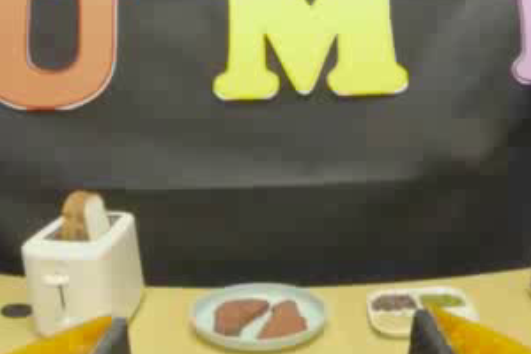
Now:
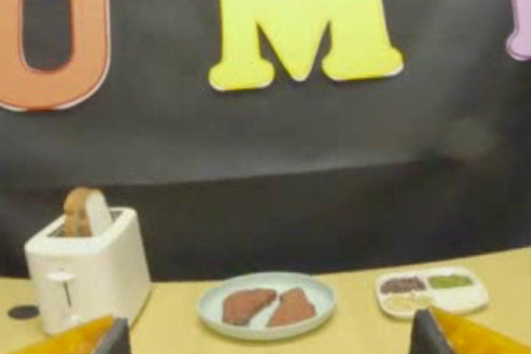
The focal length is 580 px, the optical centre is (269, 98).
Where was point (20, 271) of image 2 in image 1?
[15, 270]
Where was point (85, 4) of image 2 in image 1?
[94, 5]
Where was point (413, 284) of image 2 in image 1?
[404, 301]
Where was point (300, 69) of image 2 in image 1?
[304, 82]
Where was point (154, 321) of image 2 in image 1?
[147, 326]
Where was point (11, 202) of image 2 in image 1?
[10, 201]
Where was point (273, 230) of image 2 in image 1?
[269, 242]
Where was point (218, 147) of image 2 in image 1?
[219, 156]
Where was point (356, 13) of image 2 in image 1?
[364, 28]
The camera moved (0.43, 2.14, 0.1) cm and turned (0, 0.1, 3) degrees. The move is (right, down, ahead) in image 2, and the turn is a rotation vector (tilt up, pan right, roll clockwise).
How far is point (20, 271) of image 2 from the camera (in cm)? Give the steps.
Match in image 1: (15, 270)
Lens distortion: too large to triangulate
Depth ≈ 97.9 cm
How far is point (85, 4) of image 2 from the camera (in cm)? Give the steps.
Match in image 1: (94, 5)
Lens distortion: too large to triangulate
Depth ≈ 98.6 cm
